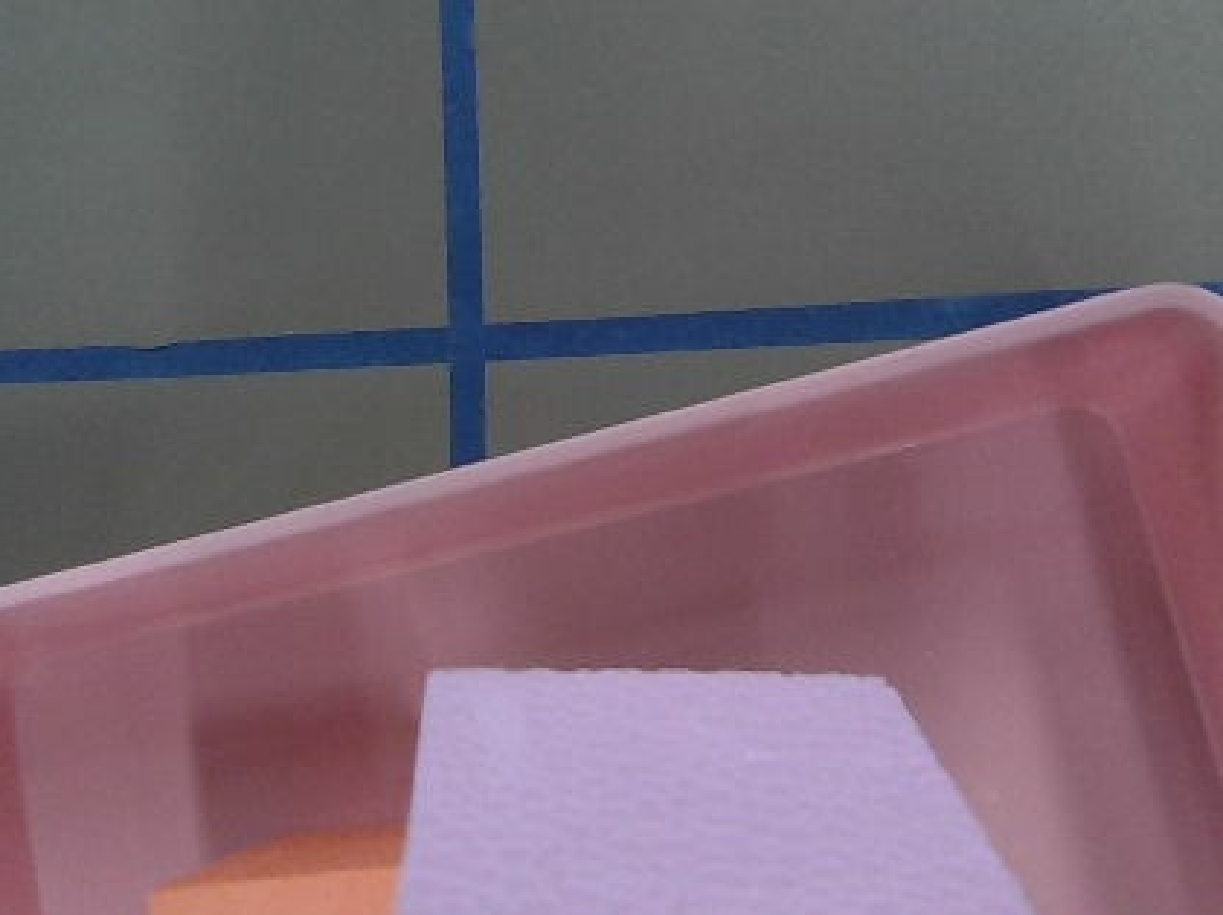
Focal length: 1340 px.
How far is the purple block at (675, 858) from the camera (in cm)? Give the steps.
True size ≈ 4.3 cm
Endpoints: (408, 858), (997, 858)
Apparent size = 997 - 408 = 589 px
Distance from the camera = focal length × true size / apparent size = 1340 × 4.3 / 589 = 9.8 cm
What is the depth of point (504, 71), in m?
0.365
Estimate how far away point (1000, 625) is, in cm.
31.3
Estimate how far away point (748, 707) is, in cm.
11.8
